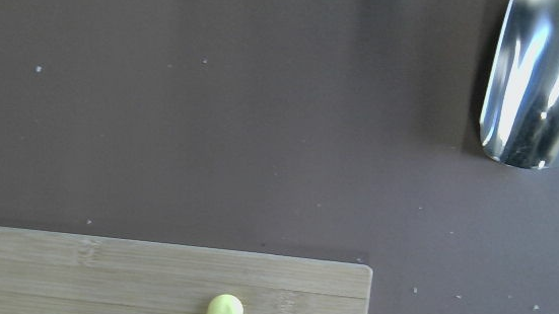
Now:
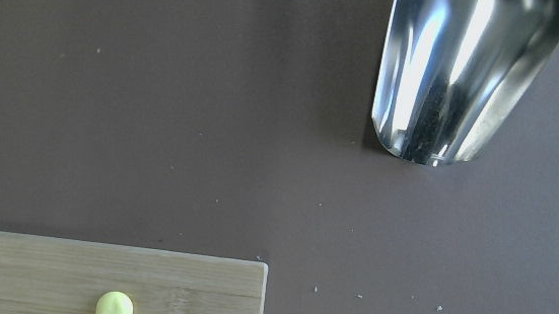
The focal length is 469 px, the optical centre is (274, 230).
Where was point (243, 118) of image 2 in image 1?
[346, 124]
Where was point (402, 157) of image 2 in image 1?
[501, 161]
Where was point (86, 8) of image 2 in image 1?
[192, 17]
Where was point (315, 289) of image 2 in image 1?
[414, 290]
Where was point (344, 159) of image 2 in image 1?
[444, 164]
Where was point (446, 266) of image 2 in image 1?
[542, 268]
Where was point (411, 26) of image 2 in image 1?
[520, 36]
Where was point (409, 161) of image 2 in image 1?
[508, 165]
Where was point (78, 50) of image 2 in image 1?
[183, 57]
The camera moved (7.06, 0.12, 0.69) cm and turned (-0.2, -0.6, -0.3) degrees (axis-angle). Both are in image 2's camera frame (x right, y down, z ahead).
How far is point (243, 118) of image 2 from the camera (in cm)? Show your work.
In image 1: (346, 124)
Lens distortion: small
With the camera's turn undone = (346, 124) rotated by (0.2, 0.6, 0.3) degrees = (352, 122)
Disparity in x = 352 − 243 = 109 px
Pixels from centre = 352 − 274 = 78 px
Depth = (focal length × move right − pixels from centre × move ahead) ÷ disparity = (469 × 7.06 − 78 × 0.69) ÷ 109 = (3311.14 − 53.82) ÷ 109 = 3257.32 ÷ 109 = 29.9 cm
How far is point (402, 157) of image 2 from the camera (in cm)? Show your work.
In image 1: (501, 161)
Lens distortion: small
With the camera's turn undone = (501, 161) rotated by (0.2, 0.6, 0.3) degrees = (508, 160)
Disparity in x = 508 − 402 = 106 px
Pixels from centre = 508 − 274 = 234 px
Depth = (focal length × move right − pixels from centre × move ahead) ÷ disparity = (469 × 7.06 − 234 × 0.69) ÷ 106 = (3311.14 − 161.46) ÷ 106 = 3149.68 ÷ 106 = 29.7 cm
